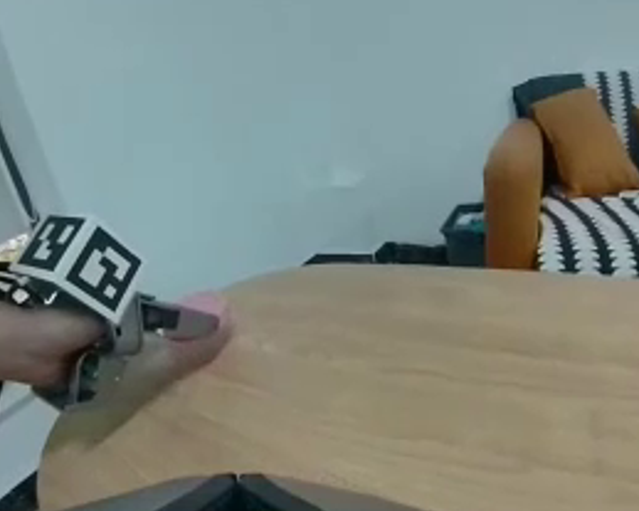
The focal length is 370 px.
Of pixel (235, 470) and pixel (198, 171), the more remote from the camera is pixel (198, 171).
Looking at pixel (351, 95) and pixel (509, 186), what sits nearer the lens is pixel (509, 186).
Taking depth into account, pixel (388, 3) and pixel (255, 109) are 58 centimetres apart.
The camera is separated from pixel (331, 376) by 33 centimetres.
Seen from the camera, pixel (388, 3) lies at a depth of 114 centimetres.
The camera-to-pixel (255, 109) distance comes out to 130 centimetres.
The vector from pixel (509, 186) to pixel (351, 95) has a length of 86 centimetres.
